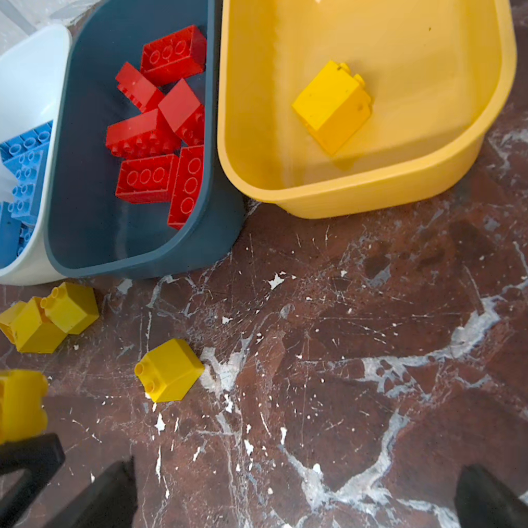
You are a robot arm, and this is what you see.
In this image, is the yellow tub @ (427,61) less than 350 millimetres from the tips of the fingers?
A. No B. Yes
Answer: B.
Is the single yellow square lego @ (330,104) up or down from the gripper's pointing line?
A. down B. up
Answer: B.
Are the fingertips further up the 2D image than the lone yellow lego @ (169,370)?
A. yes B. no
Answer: B.
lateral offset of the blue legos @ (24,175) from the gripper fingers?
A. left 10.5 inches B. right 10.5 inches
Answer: A.
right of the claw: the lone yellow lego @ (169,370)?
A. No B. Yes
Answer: A.
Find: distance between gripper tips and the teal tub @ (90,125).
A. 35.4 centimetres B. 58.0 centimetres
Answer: A.
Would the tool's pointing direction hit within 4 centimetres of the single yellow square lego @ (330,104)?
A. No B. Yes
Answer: A.
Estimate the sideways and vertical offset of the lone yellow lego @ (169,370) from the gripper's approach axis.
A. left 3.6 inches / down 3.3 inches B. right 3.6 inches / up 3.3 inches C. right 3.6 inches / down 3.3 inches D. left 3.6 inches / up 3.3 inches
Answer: A.
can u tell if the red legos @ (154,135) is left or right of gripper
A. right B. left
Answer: B.
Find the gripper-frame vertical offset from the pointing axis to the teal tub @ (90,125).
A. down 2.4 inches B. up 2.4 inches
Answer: B.
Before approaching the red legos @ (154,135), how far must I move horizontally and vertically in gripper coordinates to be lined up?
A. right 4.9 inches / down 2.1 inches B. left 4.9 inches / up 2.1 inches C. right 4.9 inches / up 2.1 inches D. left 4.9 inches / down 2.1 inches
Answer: B.
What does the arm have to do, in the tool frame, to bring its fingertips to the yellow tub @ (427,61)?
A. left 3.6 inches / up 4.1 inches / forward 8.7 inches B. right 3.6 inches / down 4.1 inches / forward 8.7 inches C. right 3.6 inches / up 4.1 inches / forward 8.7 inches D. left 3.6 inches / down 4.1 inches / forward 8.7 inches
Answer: C.
